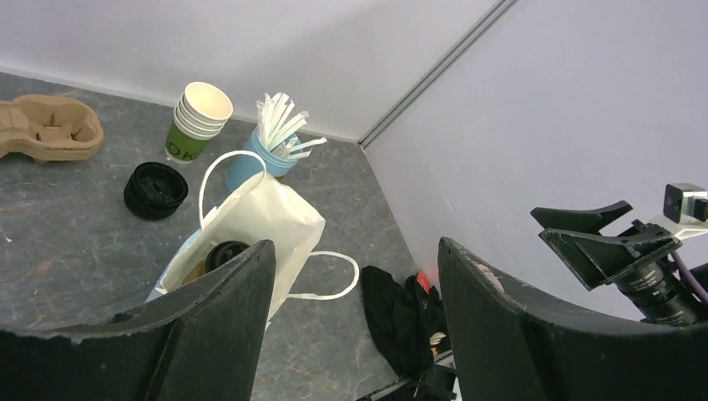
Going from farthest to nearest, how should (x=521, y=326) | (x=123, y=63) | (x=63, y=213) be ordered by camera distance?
1. (x=123, y=63)
2. (x=63, y=213)
3. (x=521, y=326)

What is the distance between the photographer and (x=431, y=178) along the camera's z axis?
3.552 feet

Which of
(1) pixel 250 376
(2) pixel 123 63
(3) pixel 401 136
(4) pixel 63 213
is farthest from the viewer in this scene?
(3) pixel 401 136

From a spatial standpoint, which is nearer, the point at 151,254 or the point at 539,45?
the point at 151,254

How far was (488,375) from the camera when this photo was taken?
0.092 metres

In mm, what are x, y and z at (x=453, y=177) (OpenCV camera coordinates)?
(268, -69, 1033)

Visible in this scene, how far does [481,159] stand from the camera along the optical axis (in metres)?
0.978

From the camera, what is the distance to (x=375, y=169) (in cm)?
123.6

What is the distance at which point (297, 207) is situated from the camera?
52.7 cm

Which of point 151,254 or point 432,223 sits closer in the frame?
point 151,254

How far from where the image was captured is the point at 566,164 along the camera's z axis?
2.729 feet

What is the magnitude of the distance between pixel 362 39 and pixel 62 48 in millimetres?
611

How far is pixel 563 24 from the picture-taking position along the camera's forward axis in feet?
2.767

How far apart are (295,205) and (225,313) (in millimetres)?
437

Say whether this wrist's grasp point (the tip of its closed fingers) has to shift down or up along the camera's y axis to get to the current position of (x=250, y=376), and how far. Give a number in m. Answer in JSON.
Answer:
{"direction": "down", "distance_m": 0.038}

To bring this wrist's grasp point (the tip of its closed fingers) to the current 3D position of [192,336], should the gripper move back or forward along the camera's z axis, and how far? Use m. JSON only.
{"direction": "back", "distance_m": 0.074}

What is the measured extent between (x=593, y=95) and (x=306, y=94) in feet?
2.270

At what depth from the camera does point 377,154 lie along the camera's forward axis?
4.045ft

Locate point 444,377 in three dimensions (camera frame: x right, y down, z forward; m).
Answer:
(0.160, 0.331, 0.678)

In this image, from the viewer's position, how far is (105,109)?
0.699 meters

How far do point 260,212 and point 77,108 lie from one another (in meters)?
0.364

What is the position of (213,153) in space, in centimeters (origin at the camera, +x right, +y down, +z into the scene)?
(-33.0, -10.9, 81.1)

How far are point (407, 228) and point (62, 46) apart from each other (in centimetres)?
91.7

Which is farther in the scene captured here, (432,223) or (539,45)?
(432,223)

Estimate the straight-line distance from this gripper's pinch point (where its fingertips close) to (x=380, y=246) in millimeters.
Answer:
868

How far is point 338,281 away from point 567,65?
28.92 inches

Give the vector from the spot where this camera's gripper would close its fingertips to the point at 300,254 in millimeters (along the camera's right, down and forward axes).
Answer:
(-79, 53, 345)
